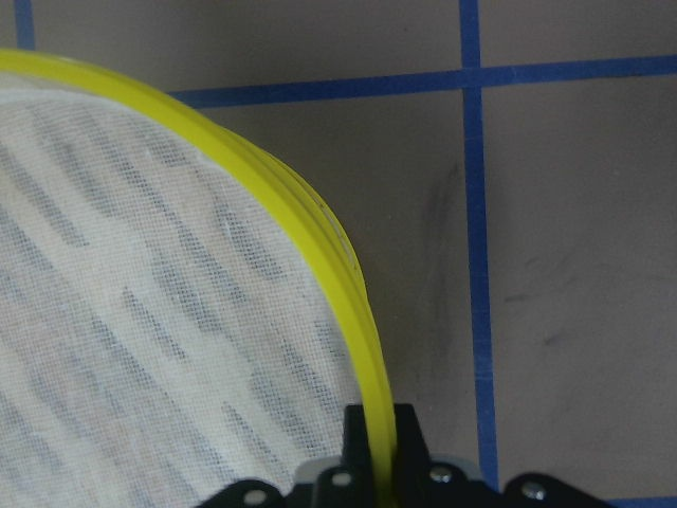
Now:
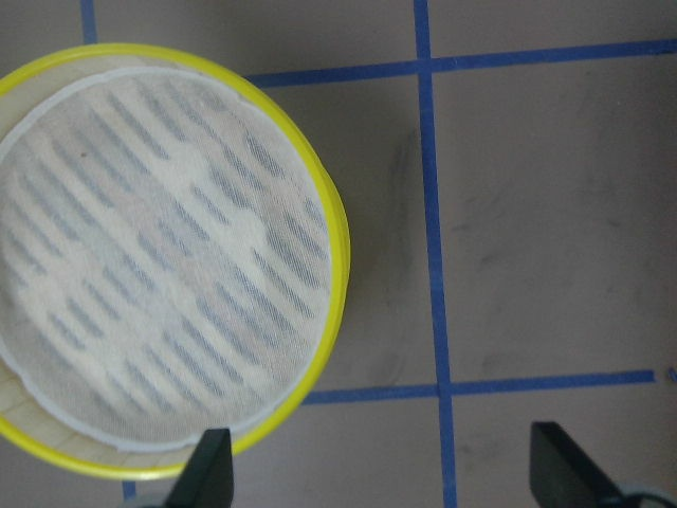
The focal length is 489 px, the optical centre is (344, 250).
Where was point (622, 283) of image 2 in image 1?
out of view
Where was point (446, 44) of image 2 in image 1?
[502, 50]
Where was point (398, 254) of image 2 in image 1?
[432, 332]
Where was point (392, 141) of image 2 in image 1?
[427, 180]
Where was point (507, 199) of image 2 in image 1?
[582, 260]
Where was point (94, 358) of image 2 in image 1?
out of view
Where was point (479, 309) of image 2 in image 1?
[541, 407]
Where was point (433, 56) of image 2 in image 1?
[483, 65]
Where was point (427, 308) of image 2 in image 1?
[471, 405]
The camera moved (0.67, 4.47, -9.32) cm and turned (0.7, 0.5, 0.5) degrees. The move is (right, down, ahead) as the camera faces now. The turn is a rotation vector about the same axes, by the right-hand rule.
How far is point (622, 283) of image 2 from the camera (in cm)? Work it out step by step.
Match in image 1: out of view, so can't triangulate
Estimated depth ≈ 35.5 cm
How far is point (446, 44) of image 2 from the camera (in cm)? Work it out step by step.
Match in image 1: (502, 50)
Lens distortion: small
With the camera's turn undone = (502, 50) rotated by (-0.7, -0.5, -0.5) degrees = (495, 56)
Parallax in x = 495 − 446 = 49 px
Pixels from centre = 495 − 344 = 151 px
Depth = (focal length × move right − pixels from centre × move ahead) / parallax = (489 × 0.67 − 151 × (-9.32)) / 49 = (327.63 − (-1407.32)) / 49 = 1734.95 / 49 = 35.4 cm
